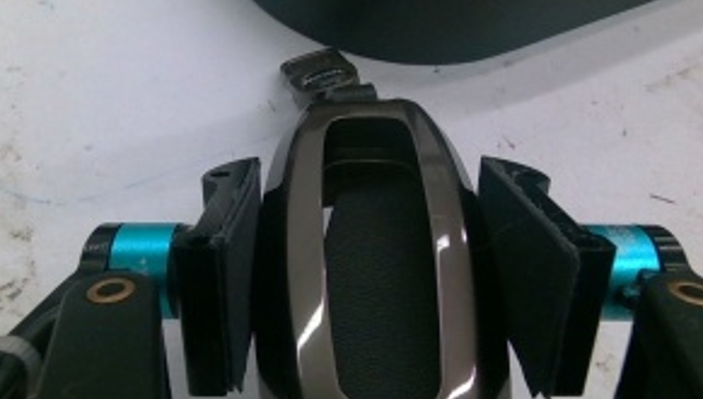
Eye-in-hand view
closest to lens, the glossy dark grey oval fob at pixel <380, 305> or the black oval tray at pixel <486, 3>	the glossy dark grey oval fob
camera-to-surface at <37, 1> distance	0.188 m
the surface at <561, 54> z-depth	0.214 m
